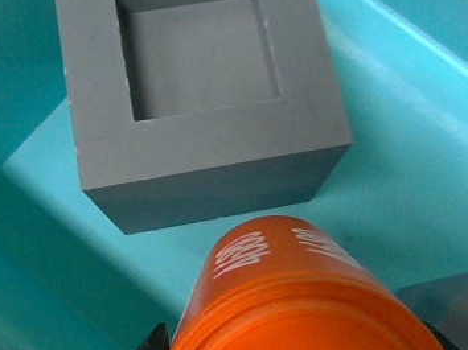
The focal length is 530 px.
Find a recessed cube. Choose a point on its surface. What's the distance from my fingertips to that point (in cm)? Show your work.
Where the fingertips would meet: at (277, 339), depth ≈ 10.0 cm
Recessed cube: at (206, 108), depth ≈ 17.7 cm
Forward = object depth - fingertip depth = 17.7 - 10.0 = 7.7 cm
Right of the fingertips ≈ -1.8 cm
Down from the fingertips ≈ -6.0 cm
Total distance = sqrt(forward^2 + right^2 + down^2) = sqrt(7.7^2 + (-1.8)^2 + (-6.0)^2) = 9.9 cm
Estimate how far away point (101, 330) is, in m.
0.232
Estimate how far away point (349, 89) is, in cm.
25.9
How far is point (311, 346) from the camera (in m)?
0.075
